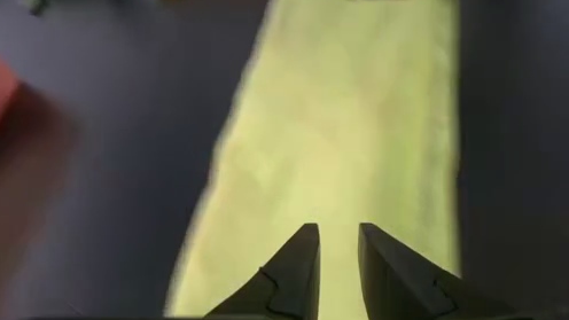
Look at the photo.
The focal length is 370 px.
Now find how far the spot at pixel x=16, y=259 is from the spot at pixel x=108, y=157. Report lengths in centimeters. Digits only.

9.0

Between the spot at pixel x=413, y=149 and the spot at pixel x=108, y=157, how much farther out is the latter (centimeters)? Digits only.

7.1

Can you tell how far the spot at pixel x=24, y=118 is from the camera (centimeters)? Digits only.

34.2

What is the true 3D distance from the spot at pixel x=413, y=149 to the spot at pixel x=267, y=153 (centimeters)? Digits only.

9.1

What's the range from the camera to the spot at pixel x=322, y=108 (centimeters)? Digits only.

24.9

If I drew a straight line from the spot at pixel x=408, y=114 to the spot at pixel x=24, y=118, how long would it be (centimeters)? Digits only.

32.7

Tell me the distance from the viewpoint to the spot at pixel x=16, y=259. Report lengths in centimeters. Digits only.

25.7

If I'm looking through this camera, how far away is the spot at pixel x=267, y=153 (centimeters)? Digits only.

24.3

